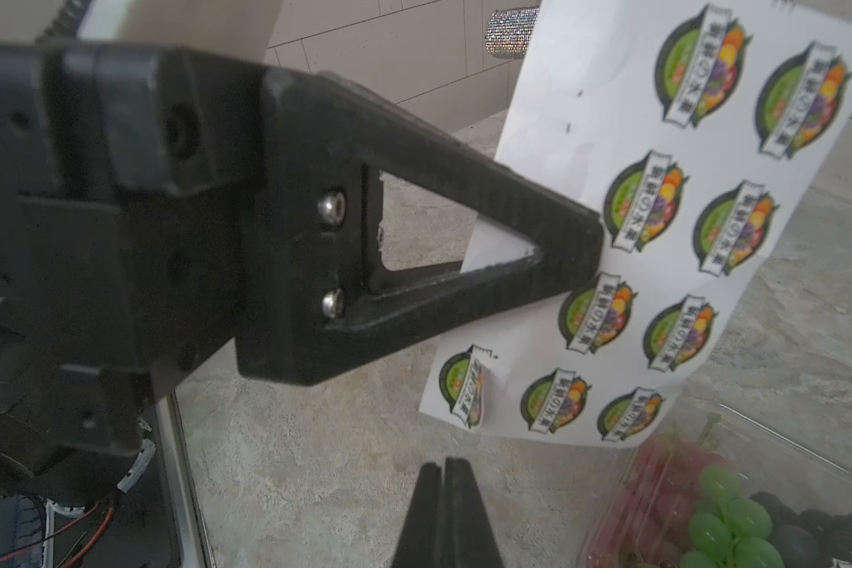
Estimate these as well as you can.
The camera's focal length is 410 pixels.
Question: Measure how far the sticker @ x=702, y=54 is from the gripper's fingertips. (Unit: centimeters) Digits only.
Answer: 10.7

